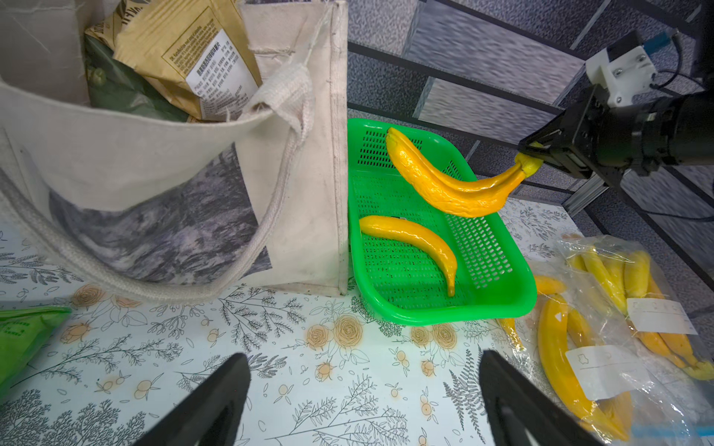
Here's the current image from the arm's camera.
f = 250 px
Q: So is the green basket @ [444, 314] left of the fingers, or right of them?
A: Hmm, right.
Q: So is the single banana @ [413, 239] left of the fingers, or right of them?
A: Hmm, right.
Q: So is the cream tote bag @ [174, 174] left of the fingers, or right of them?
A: Hmm, left.
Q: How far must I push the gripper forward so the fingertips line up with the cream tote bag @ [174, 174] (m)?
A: Approx. 0.059 metres.
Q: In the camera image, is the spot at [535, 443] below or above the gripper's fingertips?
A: In the camera image, the spot at [535, 443] is below the gripper's fingertips.
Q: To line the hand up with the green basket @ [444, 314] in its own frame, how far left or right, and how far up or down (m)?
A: To center the green basket @ [444, 314] on the tool axis, the gripper moves 0.093 metres right and 0.125 metres down.
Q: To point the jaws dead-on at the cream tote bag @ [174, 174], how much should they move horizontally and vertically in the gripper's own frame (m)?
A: Move the gripper 0.093 metres left and 0.051 metres up.
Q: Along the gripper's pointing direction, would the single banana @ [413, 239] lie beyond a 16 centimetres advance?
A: yep
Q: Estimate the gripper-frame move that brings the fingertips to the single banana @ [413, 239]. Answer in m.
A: In the gripper's frame, the offset from the fingertips to the single banana @ [413, 239] is 0.091 metres right, 0.133 metres down and 0.310 metres forward.
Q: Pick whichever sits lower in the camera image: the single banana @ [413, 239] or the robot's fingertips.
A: The robot's fingertips are lower in the camera image.
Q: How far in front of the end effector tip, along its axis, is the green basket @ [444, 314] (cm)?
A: 14.3 centimetres more.
